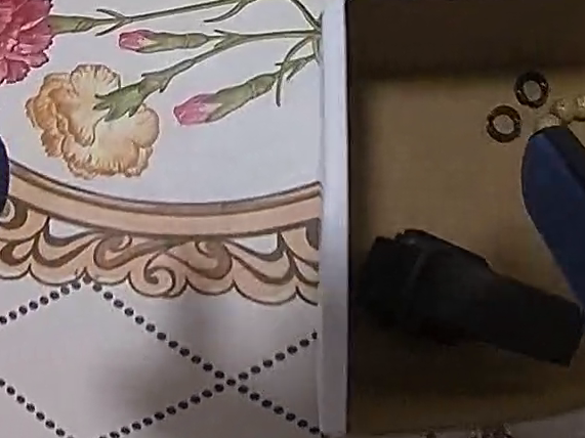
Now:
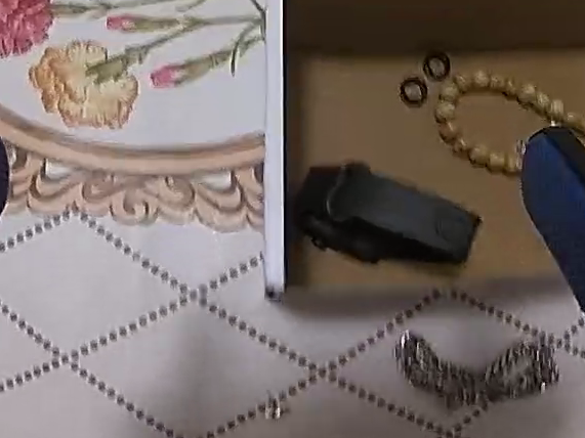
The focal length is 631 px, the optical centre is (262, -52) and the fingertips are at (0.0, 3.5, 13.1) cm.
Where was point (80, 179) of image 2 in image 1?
[91, 241]
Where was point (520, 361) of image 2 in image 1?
out of view
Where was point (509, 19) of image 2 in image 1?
out of view
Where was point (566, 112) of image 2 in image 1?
out of view
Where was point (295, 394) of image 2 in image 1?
out of view
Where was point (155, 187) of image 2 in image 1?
[183, 252]
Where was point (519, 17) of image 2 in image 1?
out of view
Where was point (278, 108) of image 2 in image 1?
[340, 157]
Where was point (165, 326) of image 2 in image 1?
[198, 415]
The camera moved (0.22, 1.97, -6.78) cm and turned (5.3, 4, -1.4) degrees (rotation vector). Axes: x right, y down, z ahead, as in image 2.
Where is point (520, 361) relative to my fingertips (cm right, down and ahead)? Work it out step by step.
Same point in image 1: out of view, so can't triangulate
Depth ≈ 20.9 cm
Right of the camera ≈ 11.0 cm
Down from the camera ≈ 17.6 cm
Offset = (right, down, depth) - fingertips = (11.0, 17.6, 20.9) - (0.0, 3.5, 13.1) = (11.0, 14.1, 7.8) cm
Between the fingers? no
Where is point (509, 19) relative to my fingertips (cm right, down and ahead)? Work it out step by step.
Same point in image 1: out of view, so can't triangulate
Depth ≈ 26.7 cm
Right of the camera ≈ 11.1 cm
Down from the camera ≈ 3.2 cm
Offset = (right, down, depth) - fingertips = (11.1, 3.2, 26.7) - (0.0, 3.5, 13.1) = (11.1, -0.3, 13.6) cm
Between the fingers? no
